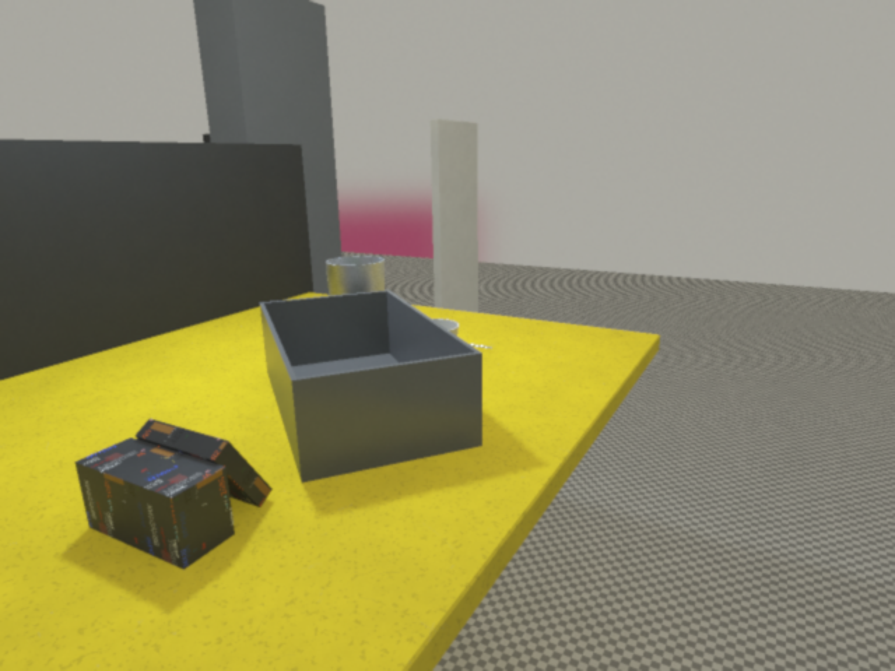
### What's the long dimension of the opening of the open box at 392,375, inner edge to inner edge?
~33 cm.

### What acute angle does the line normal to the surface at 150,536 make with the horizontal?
~0°.

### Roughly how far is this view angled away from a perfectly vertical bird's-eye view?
~73°.

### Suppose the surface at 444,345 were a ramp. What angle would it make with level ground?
~90°.

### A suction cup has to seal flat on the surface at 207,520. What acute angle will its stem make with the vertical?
~90°.

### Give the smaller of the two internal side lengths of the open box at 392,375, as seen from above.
~18 cm.

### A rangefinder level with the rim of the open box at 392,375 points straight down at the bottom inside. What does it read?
~10 cm.

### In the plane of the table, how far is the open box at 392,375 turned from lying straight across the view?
~68°.

